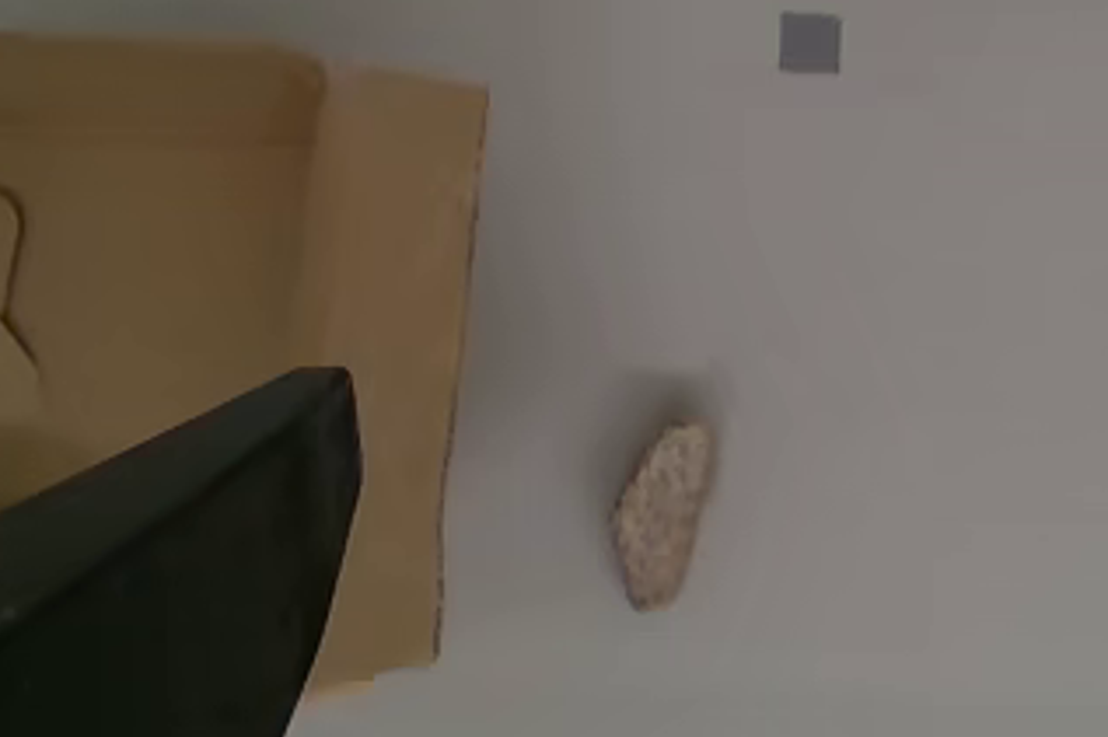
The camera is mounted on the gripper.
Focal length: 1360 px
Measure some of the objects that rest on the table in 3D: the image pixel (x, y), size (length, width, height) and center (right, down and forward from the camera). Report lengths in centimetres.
- brown rock: [662, 501], [6.5, 2.9, 3.0], [3.9, 5.1, 49.4] cm

